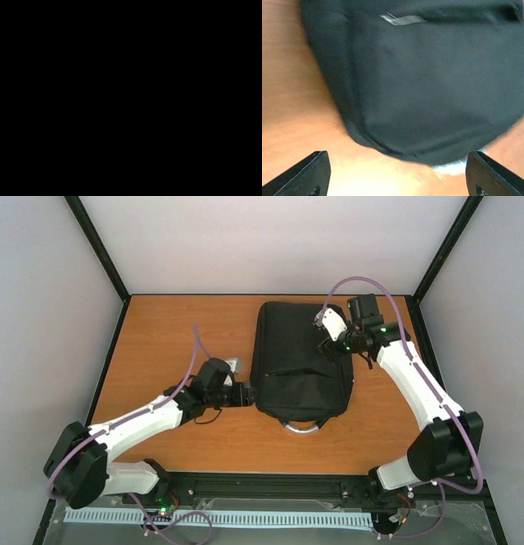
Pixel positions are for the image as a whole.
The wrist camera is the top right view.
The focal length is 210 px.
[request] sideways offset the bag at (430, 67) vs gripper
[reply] 2.7 cm to the right.
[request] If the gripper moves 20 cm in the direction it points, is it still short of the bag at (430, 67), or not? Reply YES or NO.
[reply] NO.
